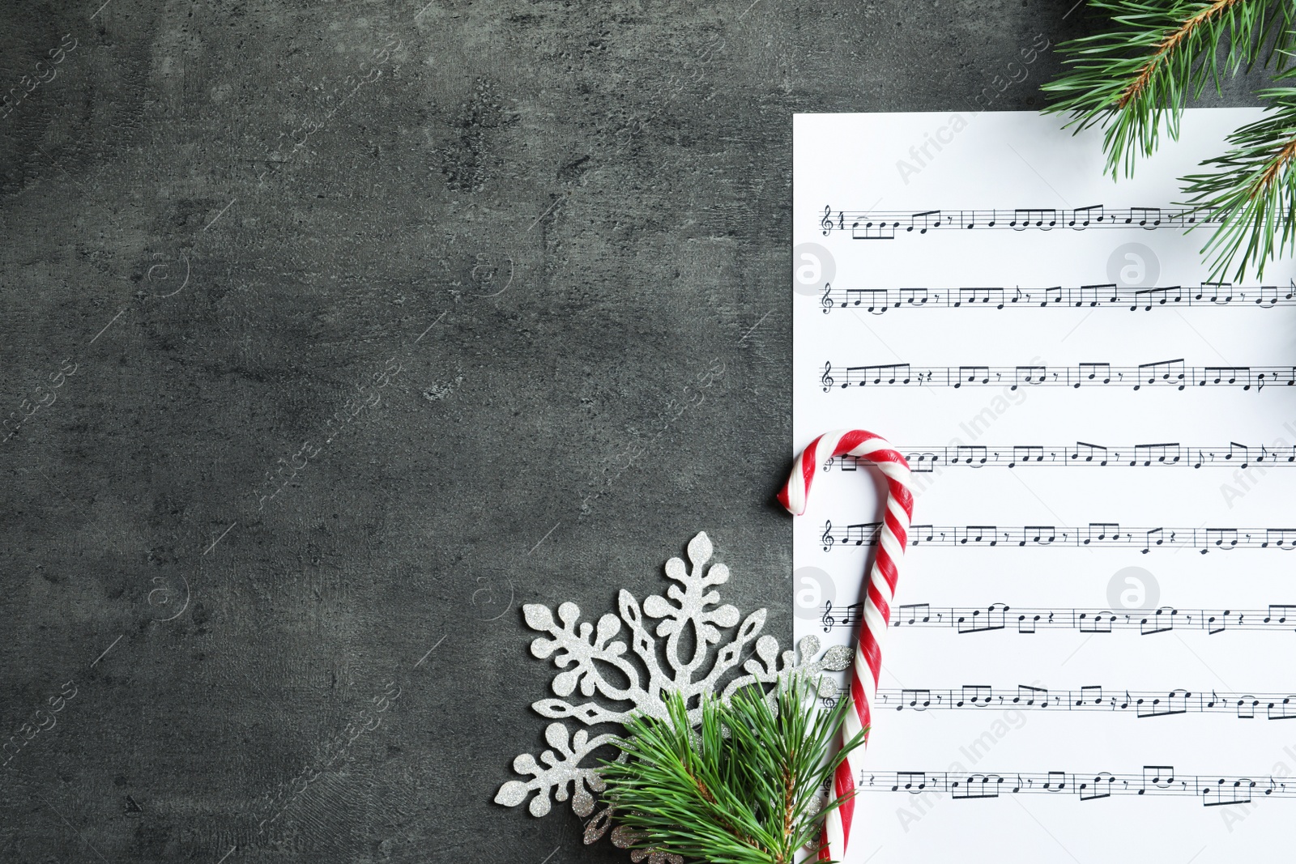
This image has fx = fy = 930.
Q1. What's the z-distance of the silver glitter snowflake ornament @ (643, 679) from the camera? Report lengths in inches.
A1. 12.3 inches

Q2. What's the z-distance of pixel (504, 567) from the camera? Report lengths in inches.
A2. 12.4 inches

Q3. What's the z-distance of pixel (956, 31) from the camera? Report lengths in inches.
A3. 12.4 inches

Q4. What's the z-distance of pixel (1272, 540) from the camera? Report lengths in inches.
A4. 12.0 inches

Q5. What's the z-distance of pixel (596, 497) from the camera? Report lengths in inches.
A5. 12.4 inches

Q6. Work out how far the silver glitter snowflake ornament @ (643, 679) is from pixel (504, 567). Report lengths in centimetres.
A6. 6.0 centimetres

